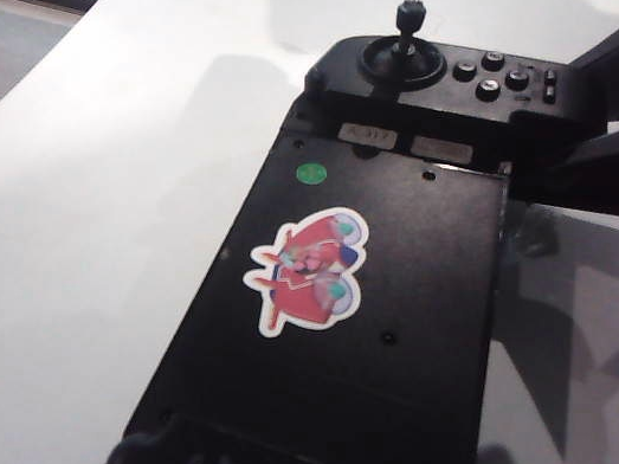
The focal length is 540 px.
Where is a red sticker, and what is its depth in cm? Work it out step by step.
Pixel: (308, 268)
Edge pixels: (258, 290), (364, 256)
Span in the image = √((364 − 258)² + (290 − 256)²) = 111 px
Actual span ≈ 3.4 cm
Distance from the camera = focal length × actual span / span in the image = 540 × 3.4 / 111 = 16.5 cm
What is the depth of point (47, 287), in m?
0.183
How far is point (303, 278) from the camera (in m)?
0.155
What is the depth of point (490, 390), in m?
0.173
